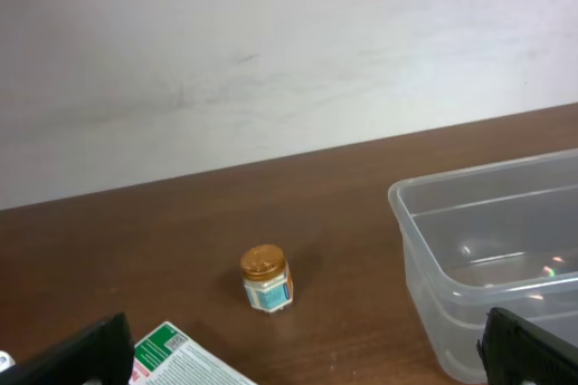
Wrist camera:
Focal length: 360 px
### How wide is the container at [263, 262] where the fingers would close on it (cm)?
approx. 4.0 cm

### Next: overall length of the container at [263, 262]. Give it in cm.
approx. 6.2 cm

